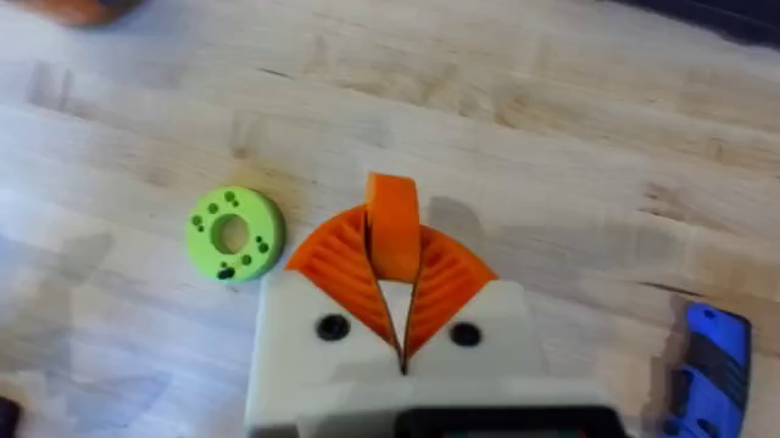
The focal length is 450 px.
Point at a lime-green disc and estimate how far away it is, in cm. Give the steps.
Pixel: (234, 201)
Endpoints: (185, 234), (284, 234)
Size in the image = 284 - 185 = 99 px
Real size ~ 9.1 cm
Depth = focal length * real size / size in the image = 450 * 9.1 / 99 = 41.4 cm
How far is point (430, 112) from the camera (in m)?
0.413
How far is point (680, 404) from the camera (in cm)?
34.8
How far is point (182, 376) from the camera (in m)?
0.420
